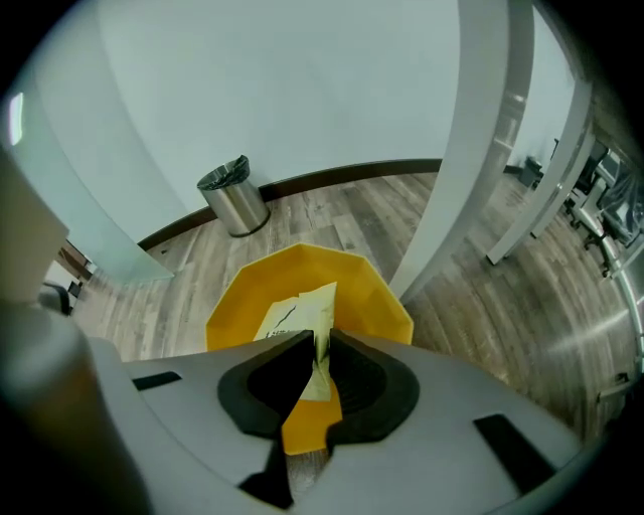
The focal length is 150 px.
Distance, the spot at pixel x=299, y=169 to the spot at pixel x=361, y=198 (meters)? 0.369 meters
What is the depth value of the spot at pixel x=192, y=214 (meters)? 0.773 meters
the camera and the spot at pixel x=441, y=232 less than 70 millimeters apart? no
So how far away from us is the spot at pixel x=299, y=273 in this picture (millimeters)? 234 millimeters
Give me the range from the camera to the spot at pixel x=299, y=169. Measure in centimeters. 75.4 centimeters
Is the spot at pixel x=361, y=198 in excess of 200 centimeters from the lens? no
